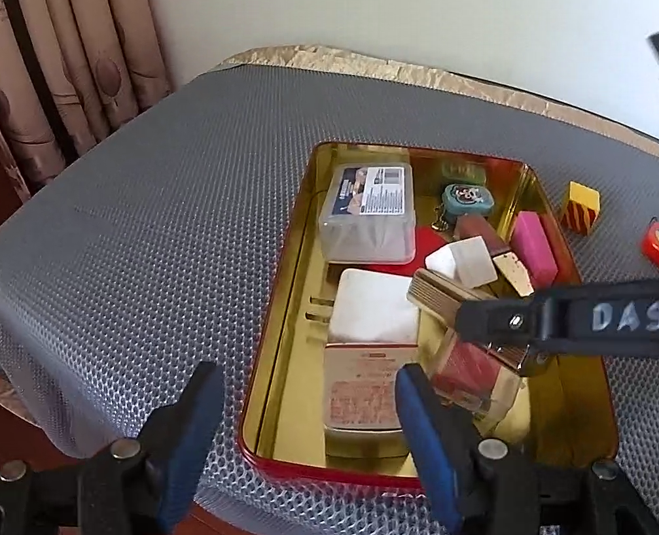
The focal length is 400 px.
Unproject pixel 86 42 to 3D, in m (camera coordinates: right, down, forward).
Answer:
(-0.462, -0.435, 0.580)

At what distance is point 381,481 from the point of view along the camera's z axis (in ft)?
0.455

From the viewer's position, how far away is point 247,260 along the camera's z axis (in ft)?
0.940

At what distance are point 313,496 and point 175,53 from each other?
859 mm

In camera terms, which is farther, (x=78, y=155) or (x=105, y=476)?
(x=78, y=155)

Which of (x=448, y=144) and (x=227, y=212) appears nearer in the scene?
(x=227, y=212)

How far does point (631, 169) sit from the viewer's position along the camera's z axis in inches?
14.62

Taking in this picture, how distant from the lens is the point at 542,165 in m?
0.368

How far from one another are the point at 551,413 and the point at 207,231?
0.278m

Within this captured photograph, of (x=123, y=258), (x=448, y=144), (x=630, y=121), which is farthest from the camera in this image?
(x=630, y=121)

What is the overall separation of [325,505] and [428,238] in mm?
182

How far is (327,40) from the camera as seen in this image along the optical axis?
0.595 metres

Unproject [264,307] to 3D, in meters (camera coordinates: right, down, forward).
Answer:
(-0.042, 0.026, 0.258)

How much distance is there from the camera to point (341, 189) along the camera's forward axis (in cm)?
26.9

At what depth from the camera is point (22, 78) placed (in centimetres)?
48.6

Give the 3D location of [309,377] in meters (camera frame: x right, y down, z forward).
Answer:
(-0.011, 0.064, 0.226)

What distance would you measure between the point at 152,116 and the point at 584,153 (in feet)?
1.768

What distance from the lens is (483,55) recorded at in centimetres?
51.1

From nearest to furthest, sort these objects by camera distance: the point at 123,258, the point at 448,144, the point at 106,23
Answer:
1. the point at 123,258
2. the point at 448,144
3. the point at 106,23

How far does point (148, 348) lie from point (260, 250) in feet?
0.355

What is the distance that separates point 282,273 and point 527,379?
161mm

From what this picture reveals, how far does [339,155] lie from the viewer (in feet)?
0.976

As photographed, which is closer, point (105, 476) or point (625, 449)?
point (105, 476)
